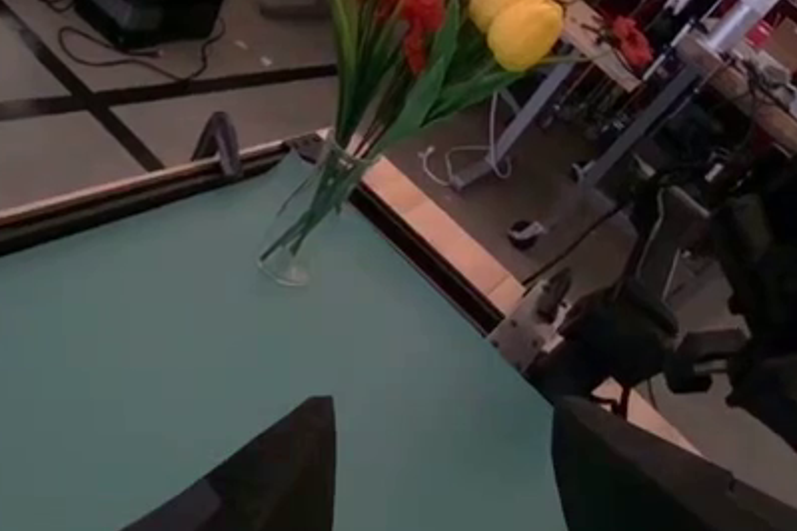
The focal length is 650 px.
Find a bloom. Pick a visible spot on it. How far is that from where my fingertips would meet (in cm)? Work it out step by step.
Where the fingertips would meet: pixel (449, 430), depth: about 11.0 cm
Bloom: pixel (526, 30), depth: about 37.6 cm
Forward = object depth - fingertip depth = 37.6 - 11.0 = 26.6 cm
Right of the fingertips: about 7.0 cm
Down from the fingertips: about -18.7 cm
Total distance = sqrt(forward^2 + right^2 + down^2) = sqrt(26.6^2 + 7.0^2 + (-18.7)^2) = 33.3 cm
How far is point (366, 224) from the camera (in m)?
0.693
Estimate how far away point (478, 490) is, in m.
0.534
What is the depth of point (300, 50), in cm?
292.6
